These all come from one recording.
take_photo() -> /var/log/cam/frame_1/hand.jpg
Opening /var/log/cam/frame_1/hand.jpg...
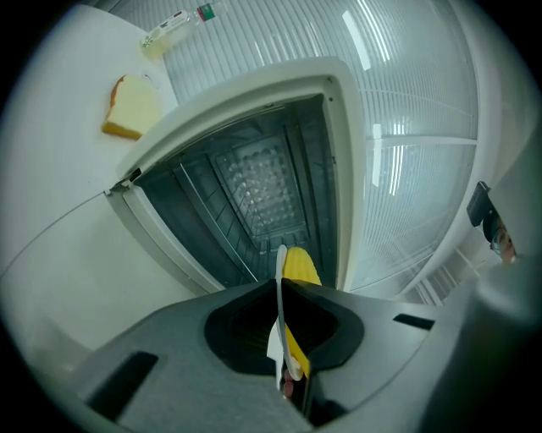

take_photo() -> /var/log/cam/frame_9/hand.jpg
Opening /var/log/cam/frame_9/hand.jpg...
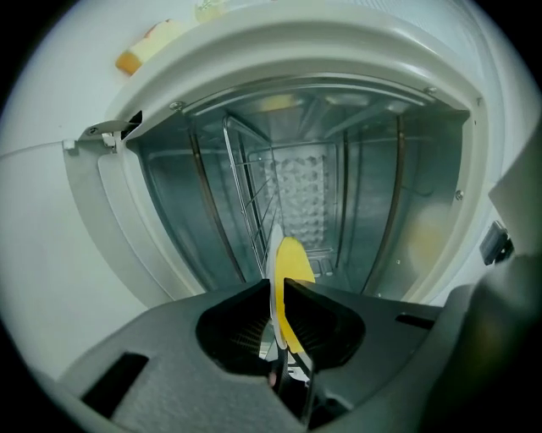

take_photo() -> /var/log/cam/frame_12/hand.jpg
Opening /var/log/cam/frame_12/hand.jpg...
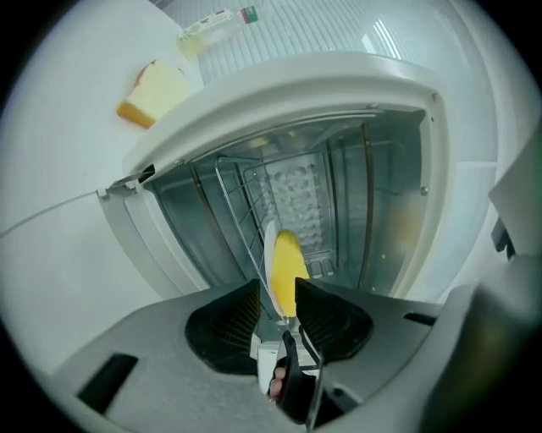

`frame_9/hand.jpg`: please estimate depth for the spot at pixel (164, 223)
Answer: 8.5 cm
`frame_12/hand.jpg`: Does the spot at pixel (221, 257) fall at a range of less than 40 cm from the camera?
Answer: yes
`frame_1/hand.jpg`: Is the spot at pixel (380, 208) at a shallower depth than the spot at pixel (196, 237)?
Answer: no
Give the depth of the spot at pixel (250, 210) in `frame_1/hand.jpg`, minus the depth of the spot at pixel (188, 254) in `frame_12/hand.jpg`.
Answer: 25.8 cm
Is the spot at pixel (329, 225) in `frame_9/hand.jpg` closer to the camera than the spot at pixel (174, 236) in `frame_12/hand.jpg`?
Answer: no
